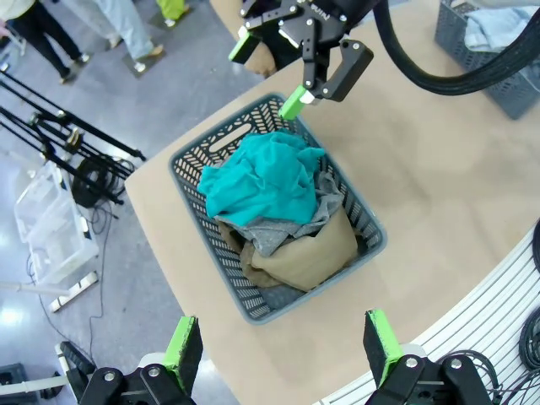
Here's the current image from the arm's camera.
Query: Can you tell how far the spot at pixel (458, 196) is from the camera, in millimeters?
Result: 490 mm
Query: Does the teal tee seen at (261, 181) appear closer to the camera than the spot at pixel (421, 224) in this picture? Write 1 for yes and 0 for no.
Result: 1
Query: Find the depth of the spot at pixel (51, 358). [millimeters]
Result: 1506 mm
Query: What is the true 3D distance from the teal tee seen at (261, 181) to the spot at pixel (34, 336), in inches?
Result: 90.6 in
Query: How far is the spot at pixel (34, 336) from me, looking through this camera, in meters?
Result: 1.582 m
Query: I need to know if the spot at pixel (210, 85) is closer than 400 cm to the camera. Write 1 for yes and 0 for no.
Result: 1
